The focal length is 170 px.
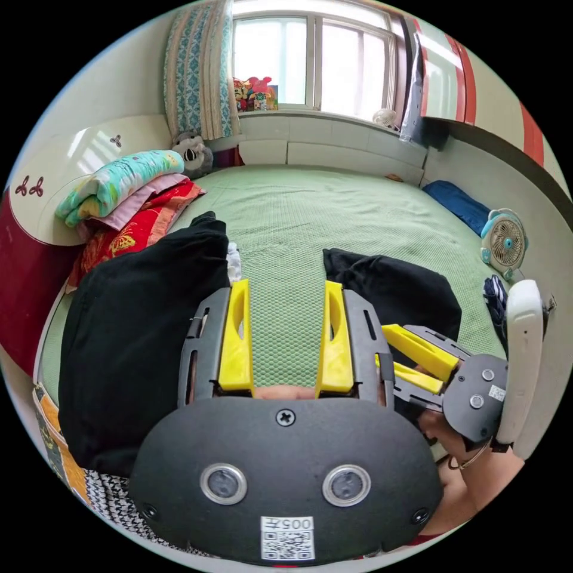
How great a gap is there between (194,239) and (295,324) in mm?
256

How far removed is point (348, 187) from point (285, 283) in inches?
42.45

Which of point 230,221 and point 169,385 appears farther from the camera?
point 230,221

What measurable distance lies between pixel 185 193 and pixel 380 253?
1020mm

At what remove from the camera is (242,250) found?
514 mm

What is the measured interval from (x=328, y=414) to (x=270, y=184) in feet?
4.019

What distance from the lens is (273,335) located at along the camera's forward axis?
340mm

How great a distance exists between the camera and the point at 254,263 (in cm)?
47.3

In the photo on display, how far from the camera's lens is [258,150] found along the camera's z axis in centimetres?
134.3

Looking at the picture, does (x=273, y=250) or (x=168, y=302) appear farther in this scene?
(x=273, y=250)

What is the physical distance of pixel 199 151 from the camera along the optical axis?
1019 millimetres

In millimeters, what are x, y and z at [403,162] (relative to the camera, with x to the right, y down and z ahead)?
(1366, -1538, 1376)

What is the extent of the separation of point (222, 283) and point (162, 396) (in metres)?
0.180

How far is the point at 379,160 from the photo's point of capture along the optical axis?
1.403 m

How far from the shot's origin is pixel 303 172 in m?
1.253

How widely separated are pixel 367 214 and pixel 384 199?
0.427 metres

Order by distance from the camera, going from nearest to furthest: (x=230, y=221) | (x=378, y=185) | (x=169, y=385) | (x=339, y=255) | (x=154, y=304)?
(x=169, y=385)
(x=154, y=304)
(x=339, y=255)
(x=230, y=221)
(x=378, y=185)

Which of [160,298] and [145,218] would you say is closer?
[160,298]

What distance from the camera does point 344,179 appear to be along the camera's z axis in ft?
3.914

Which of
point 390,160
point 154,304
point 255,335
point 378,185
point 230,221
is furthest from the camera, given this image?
point 390,160

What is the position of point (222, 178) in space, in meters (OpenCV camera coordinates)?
(-0.556, -0.927, 1.145)

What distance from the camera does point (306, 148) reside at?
1.362 meters

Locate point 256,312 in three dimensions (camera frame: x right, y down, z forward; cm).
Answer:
(-7.5, 4.9, 37.2)
